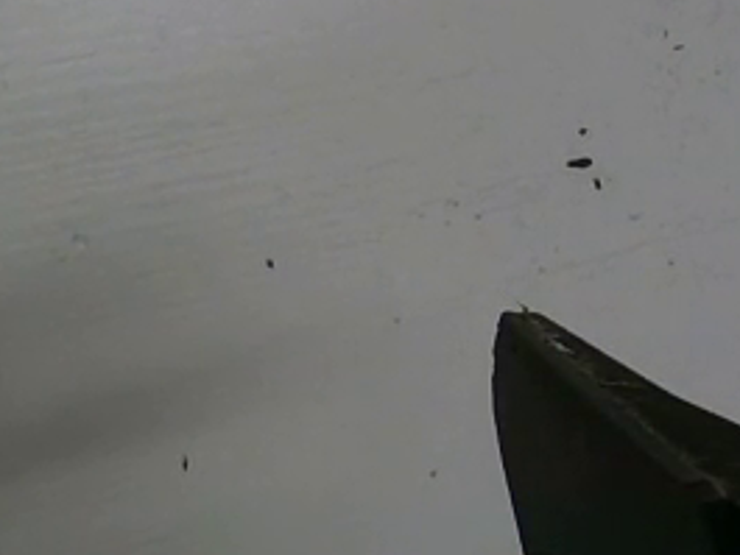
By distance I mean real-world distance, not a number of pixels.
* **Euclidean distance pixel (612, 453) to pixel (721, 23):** 24.4cm
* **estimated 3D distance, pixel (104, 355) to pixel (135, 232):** 3.3cm
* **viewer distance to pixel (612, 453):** 10.8cm
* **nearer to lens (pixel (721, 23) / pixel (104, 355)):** pixel (104, 355)
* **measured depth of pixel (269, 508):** 30.8cm
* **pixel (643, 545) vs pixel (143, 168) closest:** pixel (643, 545)
